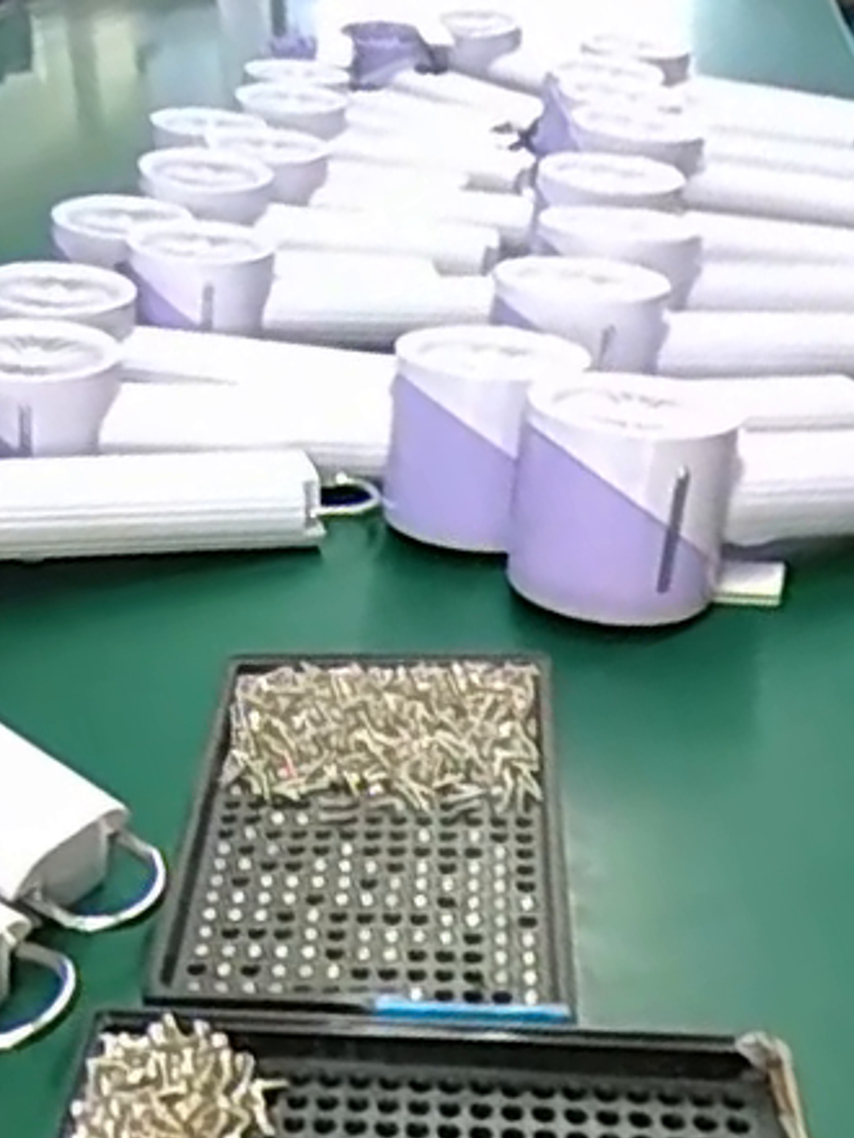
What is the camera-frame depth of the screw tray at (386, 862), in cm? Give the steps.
Edge pixels: (152, 947), (573, 947)
Real span across the view ≈ 10.1 cm
Span in the image = 573 - 152 = 421 px
Focal length ≈ 1560 px
Depth = focal length × real span / span in the image = 1560 × 10.1 / 421 = 37.4 cm
